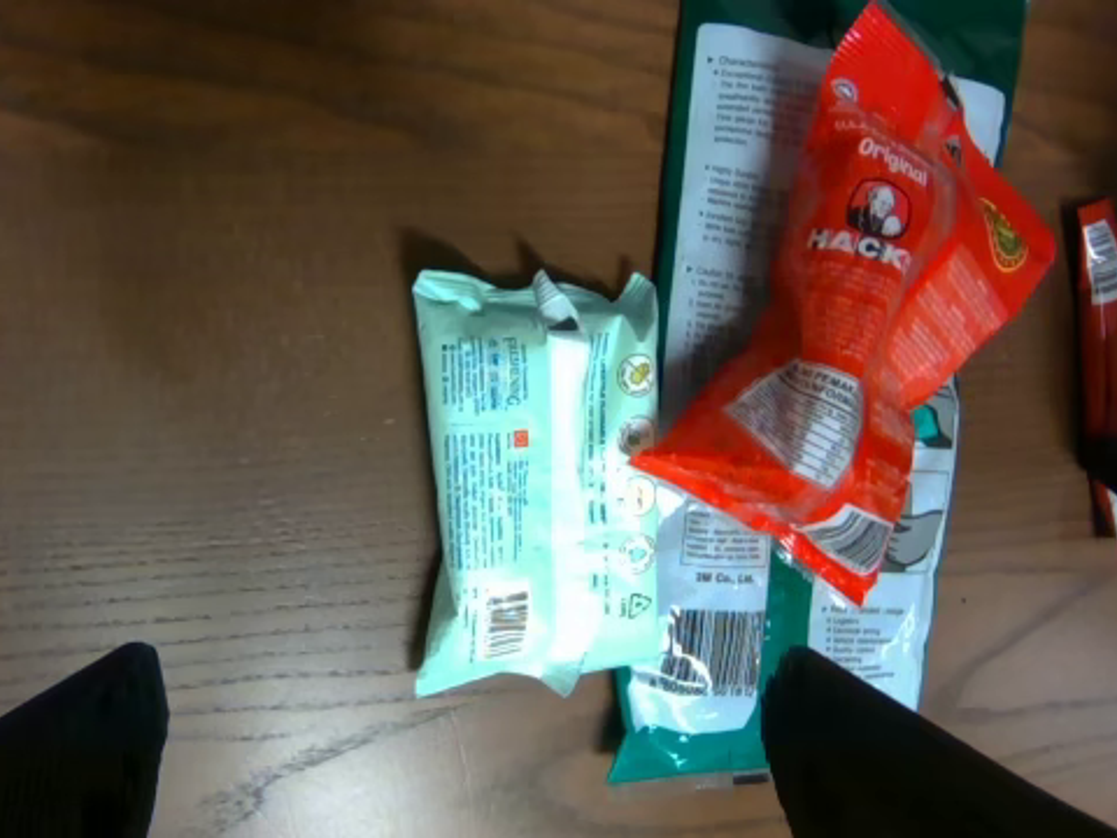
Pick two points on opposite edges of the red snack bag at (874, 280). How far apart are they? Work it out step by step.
True size ≈ 14.4 cm
Opposite edges: (742, 519), (962, 122)
Size in pixels = √((962 - 742)² + (519 - 122)²) = 454 px
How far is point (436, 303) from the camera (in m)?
0.221
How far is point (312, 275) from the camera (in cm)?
22.7
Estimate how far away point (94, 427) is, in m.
0.214
